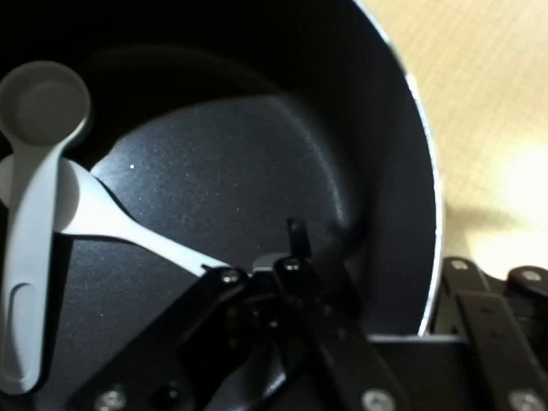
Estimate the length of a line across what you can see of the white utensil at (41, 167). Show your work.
Actual size ≈ 13.0 cm
Opposite edges: (41, 61), (41, 351)
Size in pixels = 351 − 61 = 290 px
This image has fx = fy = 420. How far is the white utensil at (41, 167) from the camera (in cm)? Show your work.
Depth = focal length × actual size ÷ size in pixels = 420 × 13.0 ÷ 290 = 18.8 cm
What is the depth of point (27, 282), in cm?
18.2
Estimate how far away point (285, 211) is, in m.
0.20
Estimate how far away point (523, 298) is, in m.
0.12
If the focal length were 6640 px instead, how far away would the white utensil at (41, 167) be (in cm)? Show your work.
Depth = focal length × actual size ÷ size in pixels = 6640 × 13.0 ÷ 290 = 297.7 cm
